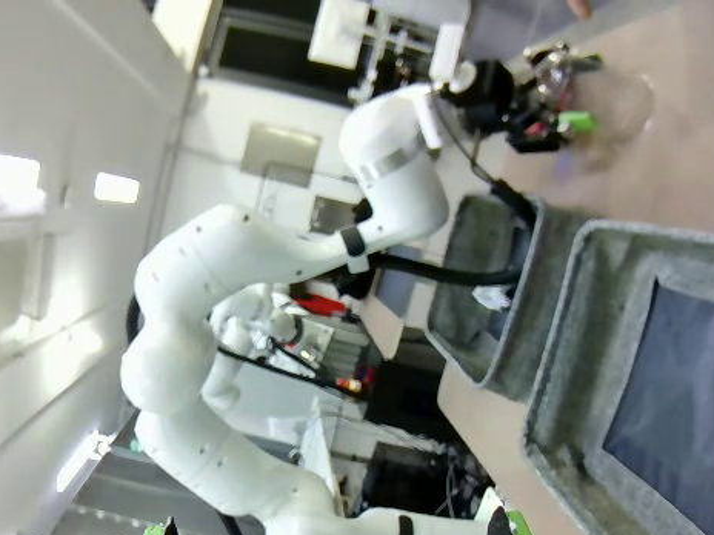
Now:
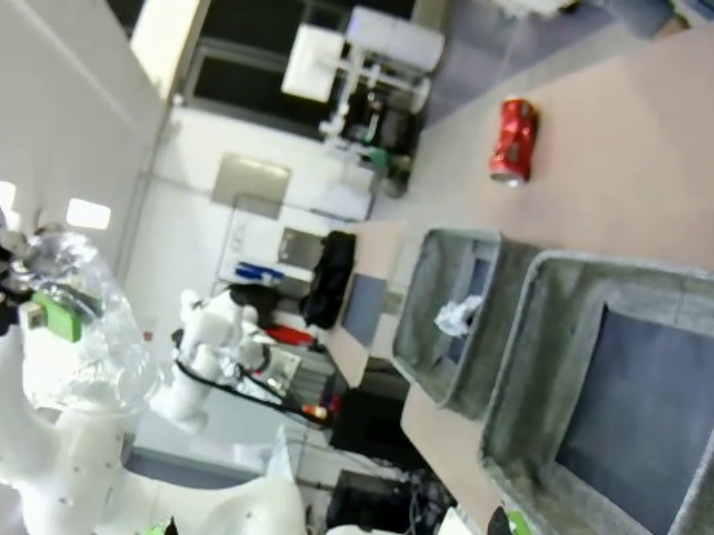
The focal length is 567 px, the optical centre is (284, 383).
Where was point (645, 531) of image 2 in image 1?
[699, 532]
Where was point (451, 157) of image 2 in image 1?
hidden
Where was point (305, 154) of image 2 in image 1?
[334, 121]
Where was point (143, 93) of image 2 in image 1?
[168, 65]
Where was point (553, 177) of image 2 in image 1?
[595, 141]
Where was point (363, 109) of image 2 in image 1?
[392, 75]
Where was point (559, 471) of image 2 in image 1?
[607, 460]
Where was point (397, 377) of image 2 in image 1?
[434, 350]
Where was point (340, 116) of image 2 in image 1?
[369, 82]
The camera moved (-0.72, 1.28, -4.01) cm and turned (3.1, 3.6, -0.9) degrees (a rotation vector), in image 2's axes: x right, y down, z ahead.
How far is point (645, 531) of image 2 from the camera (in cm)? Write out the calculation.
Match in image 1: (699, 532)
Lens distortion: too large to triangulate
Depth by eye ~ 36.5 cm
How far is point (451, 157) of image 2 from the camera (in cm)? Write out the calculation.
Match in image 1: hidden, so can't triangulate
Depth by eye ~ 353.6 cm
